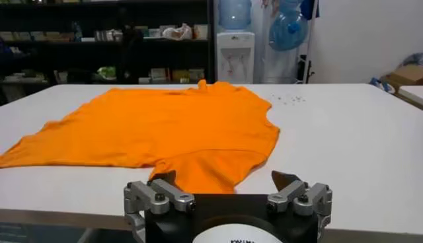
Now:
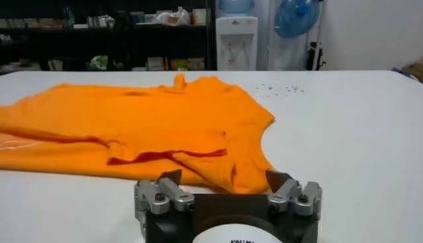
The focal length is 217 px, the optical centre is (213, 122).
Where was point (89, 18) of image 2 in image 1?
[97, 32]
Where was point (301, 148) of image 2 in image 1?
[310, 139]
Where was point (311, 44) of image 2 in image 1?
[301, 56]
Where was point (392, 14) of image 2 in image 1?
[370, 31]
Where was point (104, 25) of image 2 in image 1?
[111, 39]
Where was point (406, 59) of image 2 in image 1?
[383, 69]
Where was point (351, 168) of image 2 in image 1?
[344, 149]
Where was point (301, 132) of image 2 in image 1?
[308, 129]
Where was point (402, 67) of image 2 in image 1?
[380, 76]
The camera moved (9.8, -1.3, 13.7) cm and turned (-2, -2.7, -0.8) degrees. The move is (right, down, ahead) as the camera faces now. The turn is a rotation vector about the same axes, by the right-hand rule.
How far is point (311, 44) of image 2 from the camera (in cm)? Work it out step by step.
Match in image 1: (301, 56)
Lens distortion: small
With the camera's turn undone = (301, 56) rotated by (2, 2.7, 0.8) degrees = (315, 48)
Parallax in x = 315 - 311 = 4 px, too small to triangulate
Depth ≈ 173.6 cm
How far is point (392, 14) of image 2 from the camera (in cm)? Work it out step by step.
Match in image 1: (370, 31)
Lens distortion: small
With the camera's turn undone = (370, 31) rotated by (2, 2.7, 0.8) degrees = (390, 21)
Parallax in y = 21 - 14 = 7 px, too small to triangulate
Depth ≈ 168.4 cm
